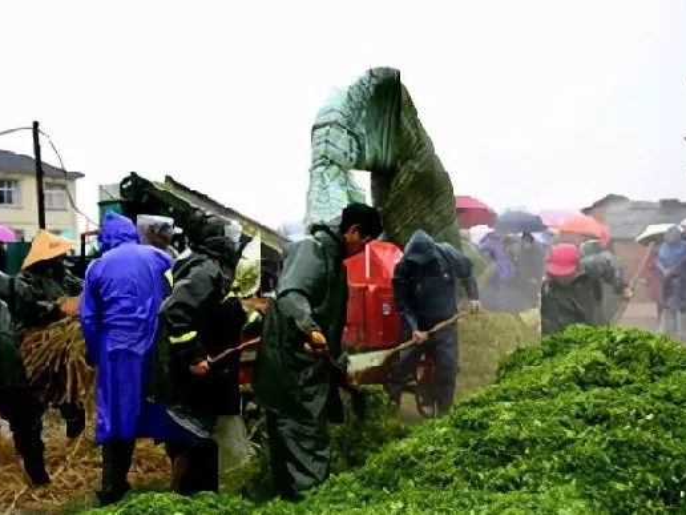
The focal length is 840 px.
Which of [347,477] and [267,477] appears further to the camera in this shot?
[267,477]

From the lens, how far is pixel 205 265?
4.72 metres

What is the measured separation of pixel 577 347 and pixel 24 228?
36513 mm

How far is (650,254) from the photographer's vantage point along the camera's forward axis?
14.7 meters

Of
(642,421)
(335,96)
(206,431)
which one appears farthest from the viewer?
(335,96)

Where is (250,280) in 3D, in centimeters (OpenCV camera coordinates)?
(-80, 20, 727)

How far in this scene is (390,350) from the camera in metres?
7.06

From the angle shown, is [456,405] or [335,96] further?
[335,96]

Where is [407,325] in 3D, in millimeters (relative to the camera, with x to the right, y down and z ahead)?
(578, 607, 7505)

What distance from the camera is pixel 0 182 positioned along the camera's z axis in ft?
121

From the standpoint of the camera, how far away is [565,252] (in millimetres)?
8536

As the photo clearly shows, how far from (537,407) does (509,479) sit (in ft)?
1.69

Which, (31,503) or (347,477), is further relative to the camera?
(31,503)

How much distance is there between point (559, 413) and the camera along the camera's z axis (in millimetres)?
3451

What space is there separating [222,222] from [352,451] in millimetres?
1549

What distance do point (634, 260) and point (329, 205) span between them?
13.4 metres

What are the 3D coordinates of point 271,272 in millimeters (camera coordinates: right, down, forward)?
(-727, 149, 8574)

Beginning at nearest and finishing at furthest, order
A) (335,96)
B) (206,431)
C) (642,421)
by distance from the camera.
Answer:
(642,421) < (206,431) < (335,96)

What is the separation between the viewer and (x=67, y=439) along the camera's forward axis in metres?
6.69

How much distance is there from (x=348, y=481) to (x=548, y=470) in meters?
0.89

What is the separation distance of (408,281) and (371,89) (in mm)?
2094

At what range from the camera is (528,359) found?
179 inches

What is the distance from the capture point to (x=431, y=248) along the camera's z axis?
23.8ft
